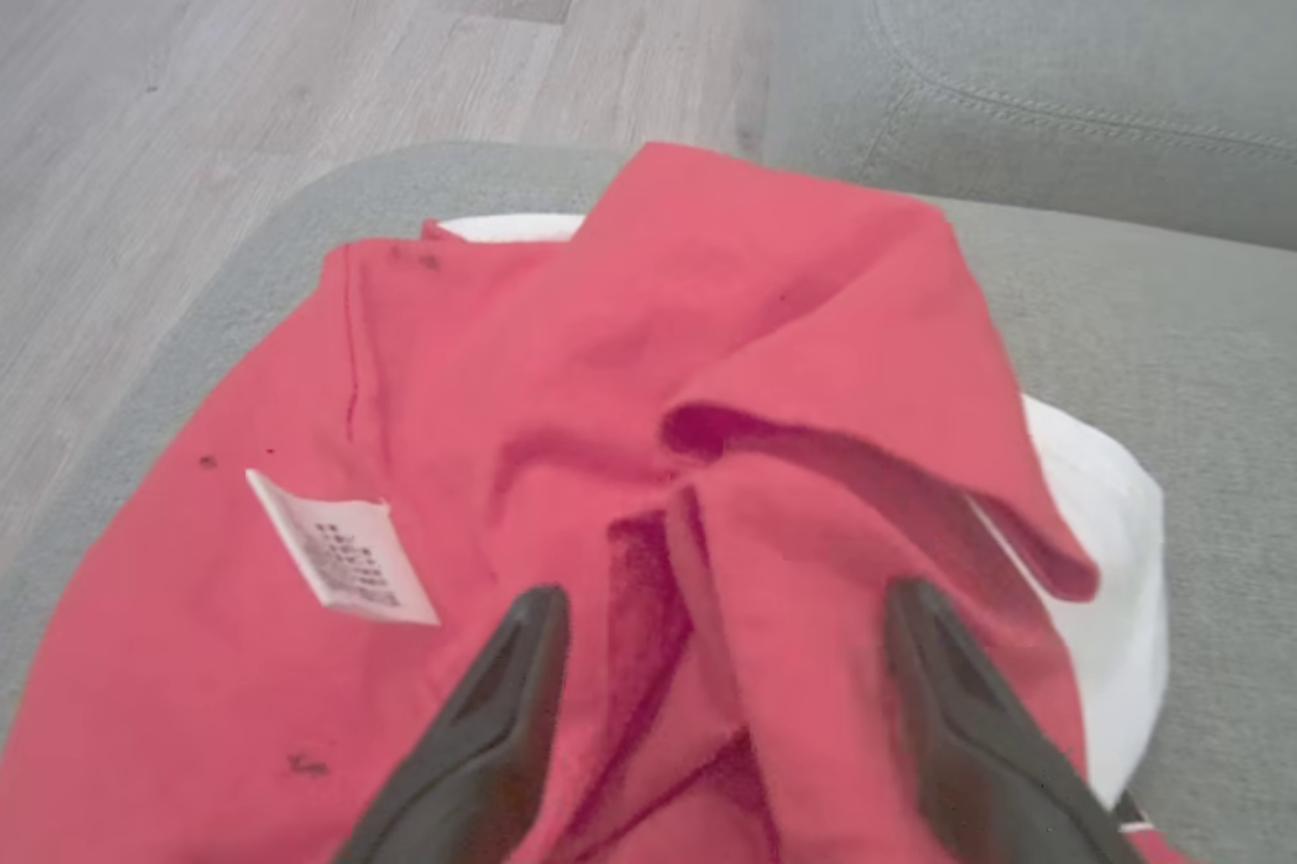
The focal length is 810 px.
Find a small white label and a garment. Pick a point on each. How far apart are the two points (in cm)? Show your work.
Small white label: pixel (335, 531), depth ≈ 14.9 cm
Garment: pixel (718, 387), depth ≈ 10.8 cm
Gap across the image ≈ 7.3 cm
Depth gap = 14.9 - 10.8 = 4.1 cm
Distance = √(gap across the image² + depth gap²) = √(7.3² + 4.1²) = 8.4 cm
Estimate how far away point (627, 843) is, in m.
0.11
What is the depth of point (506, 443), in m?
0.14
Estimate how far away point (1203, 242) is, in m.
0.31
